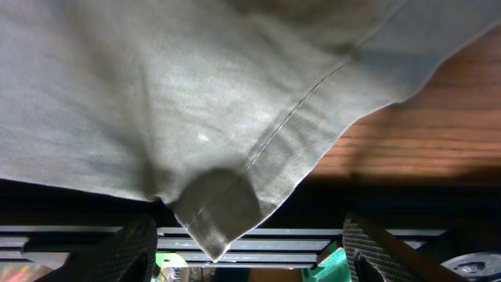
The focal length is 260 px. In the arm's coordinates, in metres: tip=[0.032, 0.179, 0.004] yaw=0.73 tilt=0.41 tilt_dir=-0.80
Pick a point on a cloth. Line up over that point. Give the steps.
Cloth: at (183, 101)
Spot straight below the gripper: (247, 226)
Gap right in the picture: about -0.017 m
Gap up in the picture: about 0.049 m
Picture right, in the arm's axes = (cos(yaw), sin(yaw)) = (cos(0.73), sin(0.73)) = (0.745, 0.667)
Picture up, in the arm's axes = (-sin(yaw), cos(yaw)) = (-0.667, 0.745)
Move = gap right * picture right + gap up * picture up = -0.017 * (0.745, 0.667) + 0.049 * (-0.667, 0.745) = (-0.045, 0.025) m
Target = tip + move = (0.032, 0.179) + (-0.045, 0.025) = (-0.013, 0.204) m
Length of the move = sqrt((-0.045)^2 + 0.025^2) = 0.051 m
Already lined up (within 0.02 m)? 0.051 >= 0.02, so no
